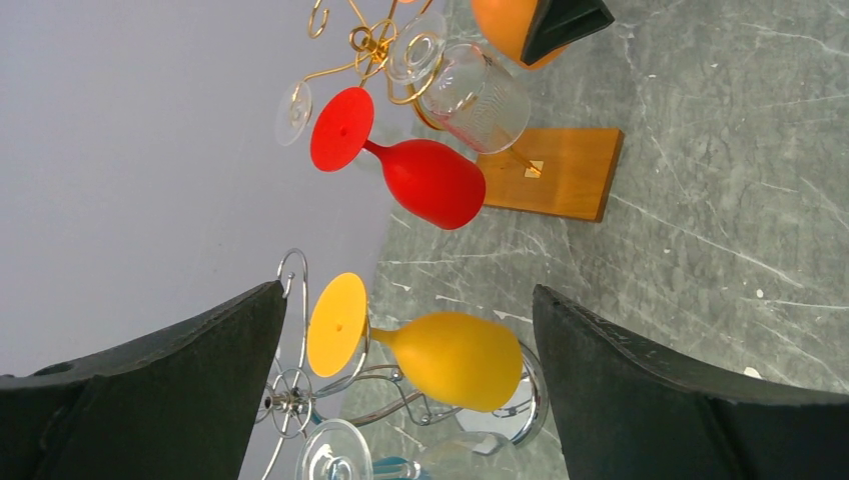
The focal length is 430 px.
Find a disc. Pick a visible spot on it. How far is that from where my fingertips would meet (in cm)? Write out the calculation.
Where the fingertips would meet: at (405, 293), depth ≈ 14.9 cm
Disc: at (337, 324), depth ≈ 31.2 cm
Forward = object depth - fingertip depth = 31.2 - 14.9 = 16.3 cm
Right of the fingertips ≈ -5.6 cm
Down from the fingertips ≈ 4.2 cm
Distance = √(forward² + right² + down²) = √(16.3² + (-5.6)² + 4.2²) = 17.7 cm
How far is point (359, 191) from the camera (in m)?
0.775
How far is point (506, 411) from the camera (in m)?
0.572
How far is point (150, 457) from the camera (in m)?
0.078
